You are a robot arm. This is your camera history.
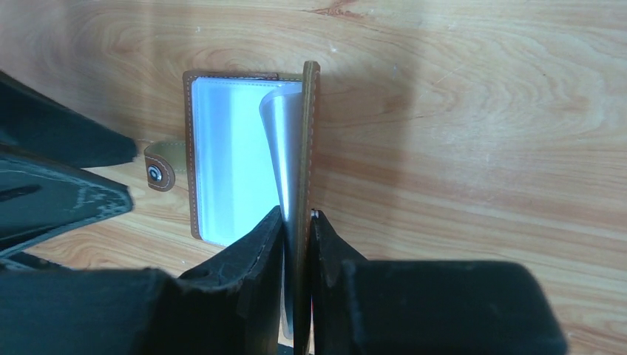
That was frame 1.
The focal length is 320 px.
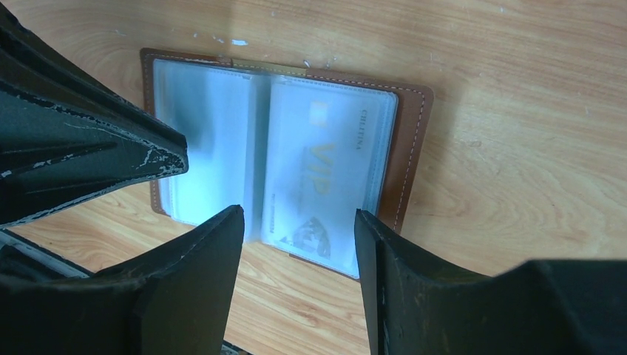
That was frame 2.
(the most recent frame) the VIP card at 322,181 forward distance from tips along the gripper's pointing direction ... 0.015 meters
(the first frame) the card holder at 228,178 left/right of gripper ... left
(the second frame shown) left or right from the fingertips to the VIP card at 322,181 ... right
